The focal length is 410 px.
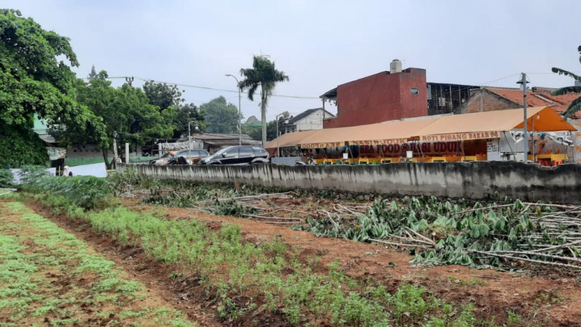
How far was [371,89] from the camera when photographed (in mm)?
32188

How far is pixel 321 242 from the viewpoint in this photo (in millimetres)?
6895

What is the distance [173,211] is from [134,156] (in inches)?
1194

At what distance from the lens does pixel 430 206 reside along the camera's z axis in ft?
28.1

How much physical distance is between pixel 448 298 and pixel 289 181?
983 cm

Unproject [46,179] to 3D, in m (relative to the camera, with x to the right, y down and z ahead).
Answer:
(-9.67, 0.64, 16.17)

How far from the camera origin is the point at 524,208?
7.39 metres

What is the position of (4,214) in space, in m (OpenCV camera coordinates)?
(-8.05, 1.44, 11.48)

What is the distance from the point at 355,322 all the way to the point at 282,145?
29.1 metres

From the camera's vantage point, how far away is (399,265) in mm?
5312

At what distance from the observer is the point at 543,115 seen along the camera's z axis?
17891 mm

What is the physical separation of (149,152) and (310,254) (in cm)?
3901

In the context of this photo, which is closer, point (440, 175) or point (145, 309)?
point (145, 309)

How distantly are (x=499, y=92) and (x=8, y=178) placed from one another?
29.1m

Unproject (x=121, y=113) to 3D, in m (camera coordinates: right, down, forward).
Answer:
(-13.54, -3.99, 32.78)

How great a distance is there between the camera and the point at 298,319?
3.71 m

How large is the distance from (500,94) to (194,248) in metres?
26.1

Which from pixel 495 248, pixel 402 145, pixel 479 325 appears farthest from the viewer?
pixel 402 145

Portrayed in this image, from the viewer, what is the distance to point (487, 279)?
14.9ft

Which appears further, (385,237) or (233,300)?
(385,237)

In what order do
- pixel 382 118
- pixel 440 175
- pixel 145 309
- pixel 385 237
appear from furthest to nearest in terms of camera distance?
pixel 382 118 > pixel 440 175 > pixel 385 237 > pixel 145 309

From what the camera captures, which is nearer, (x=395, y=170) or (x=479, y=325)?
(x=479, y=325)

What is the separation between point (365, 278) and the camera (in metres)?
4.77
